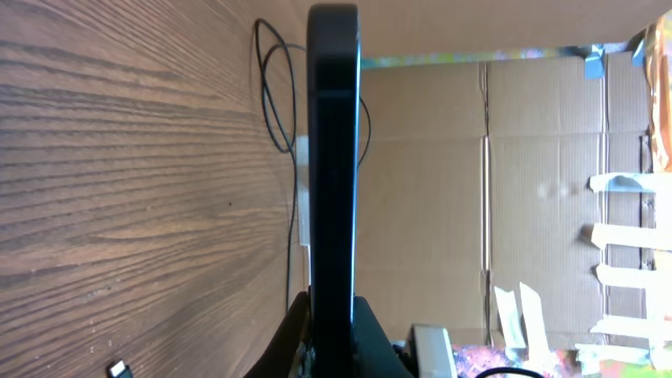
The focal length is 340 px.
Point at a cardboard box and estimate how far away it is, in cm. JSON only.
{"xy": [498, 131], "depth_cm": 96.5}
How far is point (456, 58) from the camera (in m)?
0.972
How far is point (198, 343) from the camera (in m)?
0.301
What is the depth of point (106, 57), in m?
0.208
